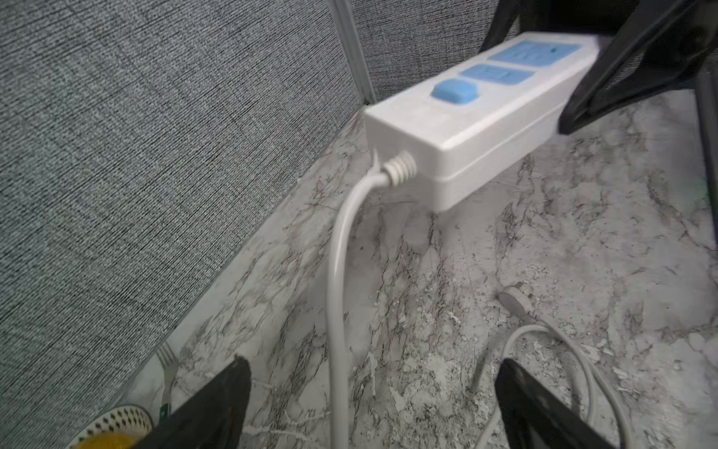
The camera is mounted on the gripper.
To move the white power strip farther from the middle of the picture, which way would it have to go, right or left? right
Tapping the white power strip on its right edge sends it which way, away from the centre or toward the centre of the image? toward the centre
